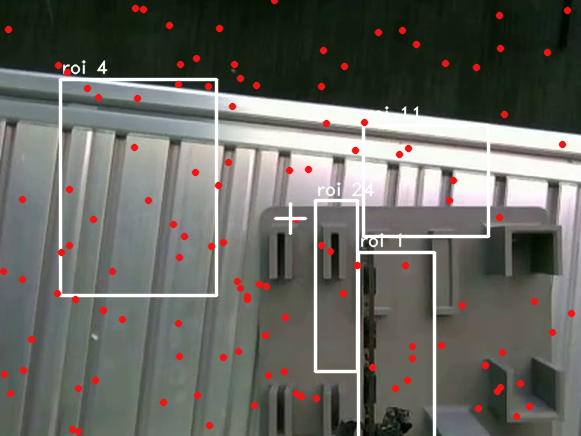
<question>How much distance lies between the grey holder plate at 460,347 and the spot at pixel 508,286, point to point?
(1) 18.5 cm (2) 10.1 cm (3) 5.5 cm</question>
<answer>(3)</answer>
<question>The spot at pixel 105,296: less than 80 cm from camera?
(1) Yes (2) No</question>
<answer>(1)</answer>
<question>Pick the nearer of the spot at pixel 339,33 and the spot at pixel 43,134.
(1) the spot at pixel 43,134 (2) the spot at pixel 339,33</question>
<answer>(1)</answer>
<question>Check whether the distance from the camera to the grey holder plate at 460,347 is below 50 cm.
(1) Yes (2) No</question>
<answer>(1)</answer>
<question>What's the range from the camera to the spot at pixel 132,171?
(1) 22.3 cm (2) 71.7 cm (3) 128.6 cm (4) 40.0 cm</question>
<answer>(4)</answer>
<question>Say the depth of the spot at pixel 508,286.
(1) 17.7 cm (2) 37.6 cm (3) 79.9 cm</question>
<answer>(2)</answer>
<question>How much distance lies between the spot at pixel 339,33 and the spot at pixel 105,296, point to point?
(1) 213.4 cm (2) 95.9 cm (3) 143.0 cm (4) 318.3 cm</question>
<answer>(2)</answer>
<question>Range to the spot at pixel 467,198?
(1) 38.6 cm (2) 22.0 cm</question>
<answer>(1)</answer>
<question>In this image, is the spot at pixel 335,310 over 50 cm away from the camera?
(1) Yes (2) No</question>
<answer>(2)</answer>
